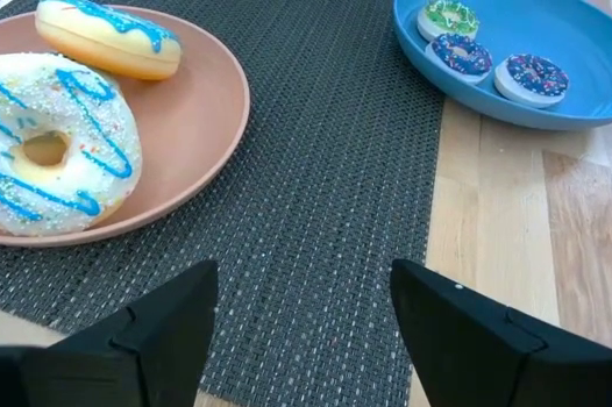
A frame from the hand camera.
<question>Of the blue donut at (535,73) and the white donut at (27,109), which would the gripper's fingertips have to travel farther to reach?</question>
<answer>the blue donut</answer>
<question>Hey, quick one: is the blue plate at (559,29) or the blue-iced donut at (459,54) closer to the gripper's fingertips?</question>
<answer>the blue-iced donut</answer>
